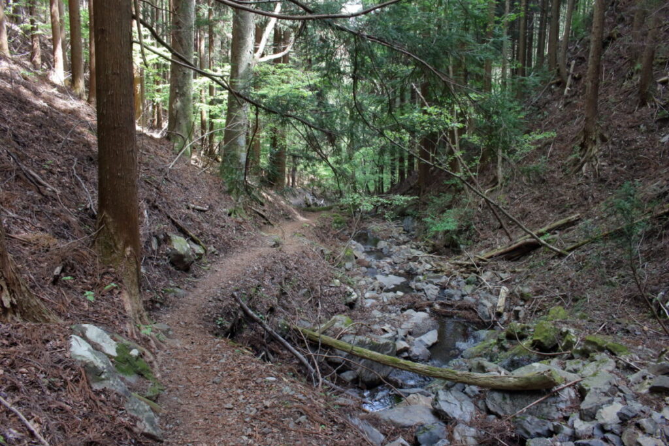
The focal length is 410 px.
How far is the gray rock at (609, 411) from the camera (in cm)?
428.5
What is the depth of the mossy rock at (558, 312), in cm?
703.9
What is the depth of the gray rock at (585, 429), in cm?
425.0
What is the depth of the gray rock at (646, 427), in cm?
391.0
